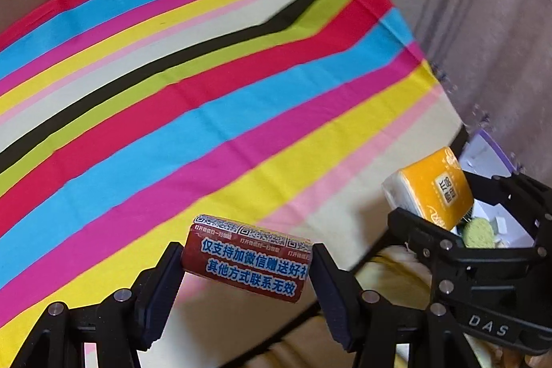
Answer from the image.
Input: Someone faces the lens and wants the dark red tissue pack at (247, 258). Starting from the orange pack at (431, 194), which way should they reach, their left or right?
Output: right
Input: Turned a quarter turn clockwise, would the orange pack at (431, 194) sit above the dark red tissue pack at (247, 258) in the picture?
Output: no
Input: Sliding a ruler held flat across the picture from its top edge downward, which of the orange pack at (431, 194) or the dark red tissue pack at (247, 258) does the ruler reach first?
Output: the orange pack
